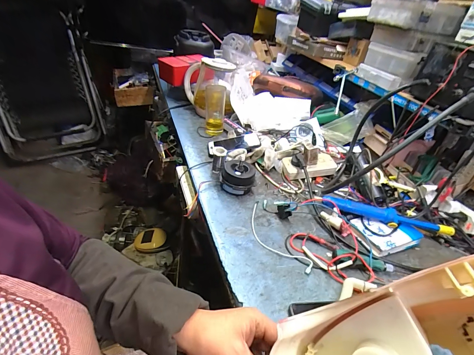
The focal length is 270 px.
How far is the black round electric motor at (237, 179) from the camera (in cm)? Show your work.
Opposite edges: (235, 159), (235, 195)
Actual size ≈ 8.9 cm
Size in pixels = 195 - 159 = 36 px
Depth = focal length × actual size / size in pixels = 270 × 8.9 / 36 = 66.8 cm
